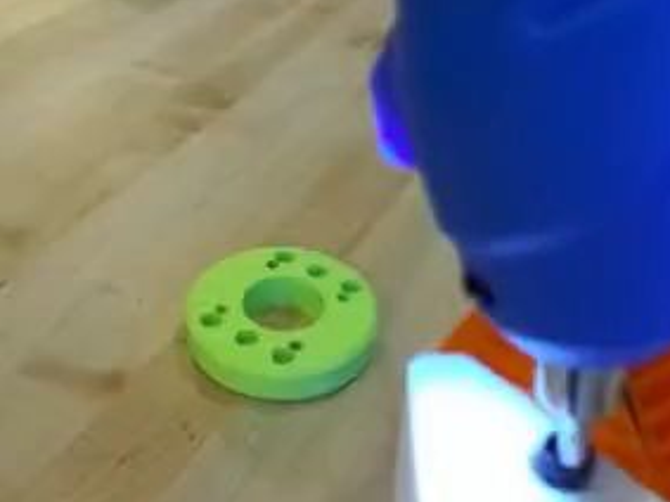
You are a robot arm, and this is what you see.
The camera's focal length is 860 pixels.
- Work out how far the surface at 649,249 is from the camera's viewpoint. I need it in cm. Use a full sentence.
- From the viewpoint of this photo, the surface at 649,249 is 8 centimetres away.
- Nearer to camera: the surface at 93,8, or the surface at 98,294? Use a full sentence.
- In the depth comparison of the surface at 93,8 and the surface at 98,294, the closer one is the surface at 98,294.
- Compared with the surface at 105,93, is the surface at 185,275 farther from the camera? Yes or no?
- no
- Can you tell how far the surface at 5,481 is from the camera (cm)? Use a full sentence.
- Along the camera's viewing axis, the surface at 5,481 is 33 centimetres out.
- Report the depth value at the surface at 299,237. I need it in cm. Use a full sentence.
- The distance from the camera to the surface at 299,237 is 47 centimetres.
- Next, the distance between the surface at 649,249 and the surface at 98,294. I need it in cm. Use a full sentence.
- The distance from the surface at 649,249 to the surface at 98,294 is 37 centimetres.
